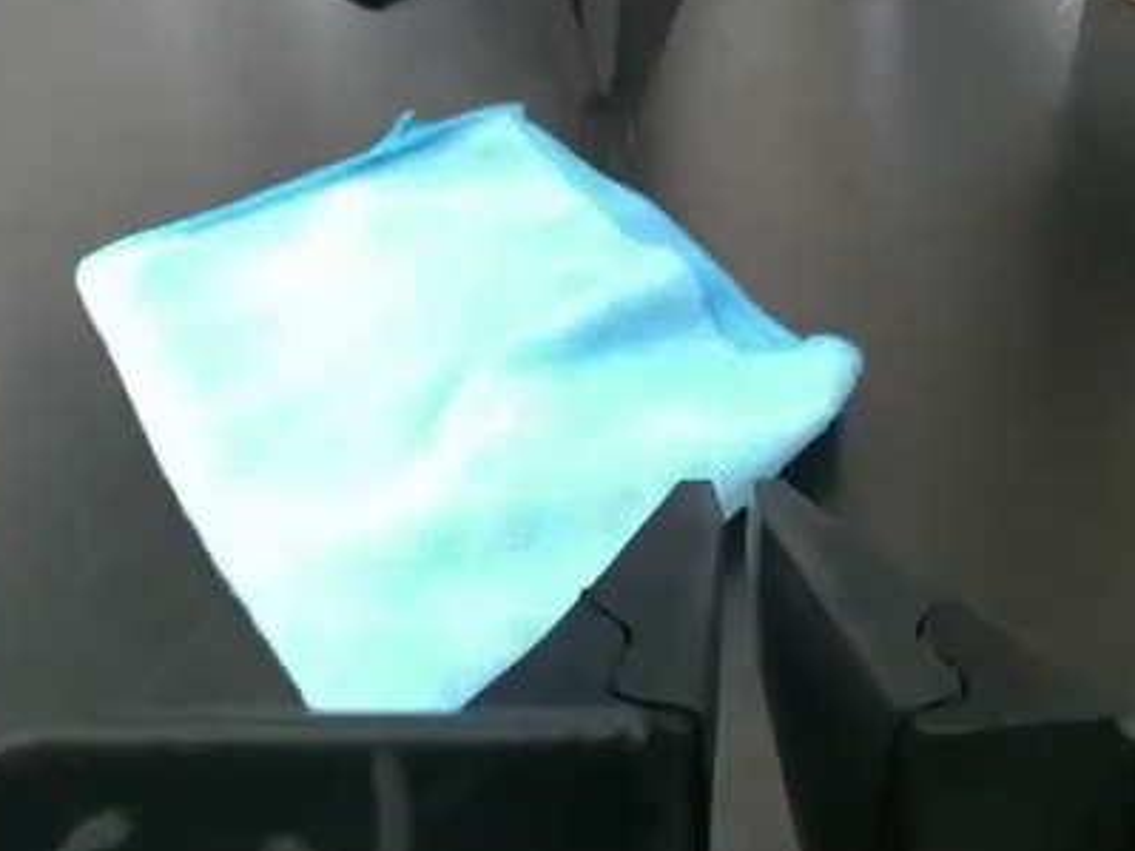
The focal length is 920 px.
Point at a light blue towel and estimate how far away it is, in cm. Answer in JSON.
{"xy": [436, 345], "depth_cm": 25.9}
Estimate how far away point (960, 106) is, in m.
0.34
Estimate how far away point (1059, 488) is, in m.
0.22
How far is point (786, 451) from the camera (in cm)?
22.5
